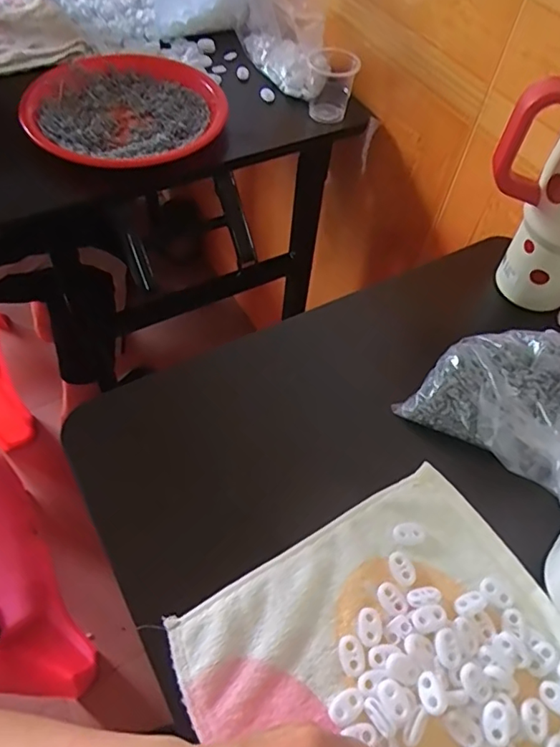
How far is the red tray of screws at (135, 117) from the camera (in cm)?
65.2
